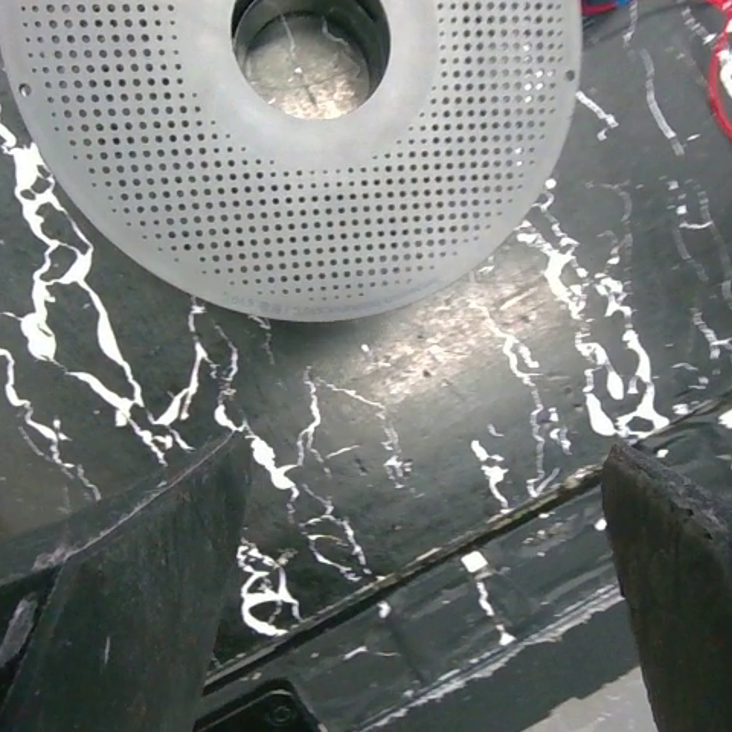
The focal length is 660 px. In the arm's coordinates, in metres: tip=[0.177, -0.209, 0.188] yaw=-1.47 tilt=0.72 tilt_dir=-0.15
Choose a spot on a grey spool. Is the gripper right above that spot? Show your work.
Grey spool: pixel (307, 220)
Where the gripper would land: (348, 345)
Error right in the image ≈ -0.020 m
Error up in the image ≈ 0.055 m
Image right, in the arm's axes = (cos(yaw), sin(yaw)) = (cos(-1.47), sin(-1.47)) = (0.101, -0.995)
Image up, in the arm's axes = (-sin(yaw), cos(yaw)) = (0.995, 0.101)
Move = error right · image right + error up · image up = -0.020 · (0.101, -0.995) + 0.055 · (0.995, 0.101) = (0.053, 0.025) m
Goal = tip + move = (0.177, -0.209) + (0.053, 0.025) = (0.230, -0.184) m
Length of the move = √(0.053² + 0.025²) = 0.059 m
Lined up (within 0.02 m)? 0.059 ≥ 0.02, so no
